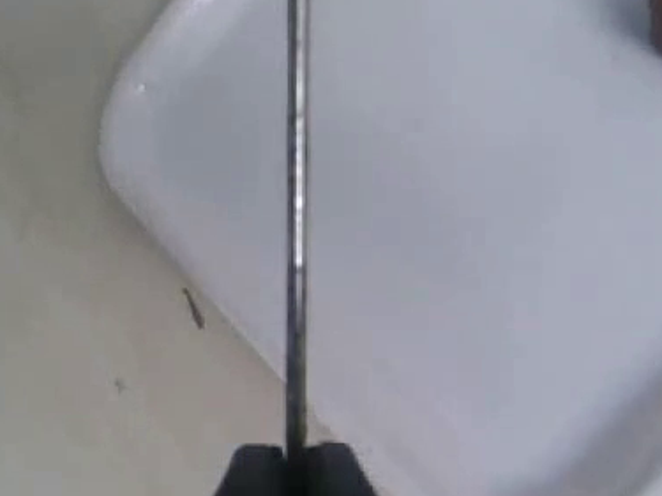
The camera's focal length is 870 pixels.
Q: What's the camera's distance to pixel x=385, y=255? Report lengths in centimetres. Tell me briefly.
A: The camera's distance to pixel x=385, y=255 comes out to 21.2 cm.
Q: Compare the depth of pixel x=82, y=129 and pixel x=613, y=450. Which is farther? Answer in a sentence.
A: Between pixel x=82, y=129 and pixel x=613, y=450, the object deeper in the scene is pixel x=82, y=129.
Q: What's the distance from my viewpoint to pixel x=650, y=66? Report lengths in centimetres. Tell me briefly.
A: Pixel x=650, y=66 appears at a camera distance of 19.3 cm.
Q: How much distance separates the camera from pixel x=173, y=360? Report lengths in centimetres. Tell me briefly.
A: Measured from the camera, pixel x=173, y=360 is 23.8 cm away.
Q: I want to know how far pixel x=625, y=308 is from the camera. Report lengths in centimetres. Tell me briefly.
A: Pixel x=625, y=308 is at a depth of 18.2 cm.
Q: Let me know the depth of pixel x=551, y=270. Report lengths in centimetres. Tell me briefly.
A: In camera coordinates, pixel x=551, y=270 has a depth of 19.2 cm.
